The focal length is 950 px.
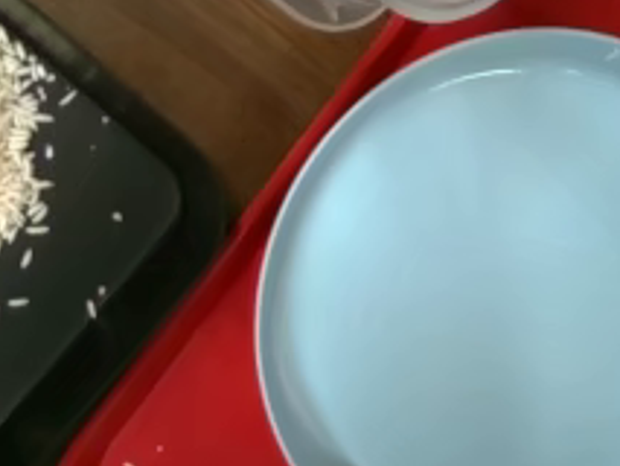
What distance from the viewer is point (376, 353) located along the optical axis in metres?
0.324

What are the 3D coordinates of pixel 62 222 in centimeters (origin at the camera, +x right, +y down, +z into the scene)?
(-8.0, -0.3, 29.8)

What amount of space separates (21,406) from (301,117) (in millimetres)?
131

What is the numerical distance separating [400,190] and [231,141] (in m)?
0.058

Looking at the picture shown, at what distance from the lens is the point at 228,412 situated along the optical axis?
1.044 ft

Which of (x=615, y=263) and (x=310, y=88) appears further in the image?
(x=615, y=263)

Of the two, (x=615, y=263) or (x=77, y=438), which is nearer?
(x=77, y=438)

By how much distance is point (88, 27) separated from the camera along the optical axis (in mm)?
293

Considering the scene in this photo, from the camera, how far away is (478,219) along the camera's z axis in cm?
32.4

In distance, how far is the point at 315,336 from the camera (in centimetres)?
31.8

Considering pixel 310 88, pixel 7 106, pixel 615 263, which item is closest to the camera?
pixel 7 106

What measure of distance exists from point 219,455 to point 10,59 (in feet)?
0.482

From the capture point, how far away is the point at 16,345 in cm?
30.1

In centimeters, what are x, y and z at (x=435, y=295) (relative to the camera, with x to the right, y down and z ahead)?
(4.2, 2.1, 32.5)

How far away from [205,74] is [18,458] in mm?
139

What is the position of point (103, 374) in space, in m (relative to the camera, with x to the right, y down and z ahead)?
(-0.067, 0.046, 0.303)

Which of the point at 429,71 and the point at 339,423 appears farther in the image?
the point at 339,423

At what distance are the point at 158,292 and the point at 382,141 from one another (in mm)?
88

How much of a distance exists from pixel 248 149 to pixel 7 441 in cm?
12.3

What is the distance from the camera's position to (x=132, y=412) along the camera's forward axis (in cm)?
31.0

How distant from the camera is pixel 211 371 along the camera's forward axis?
315 mm

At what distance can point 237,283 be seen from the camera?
0.312m

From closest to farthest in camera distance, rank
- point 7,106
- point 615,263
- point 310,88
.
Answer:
point 7,106
point 310,88
point 615,263
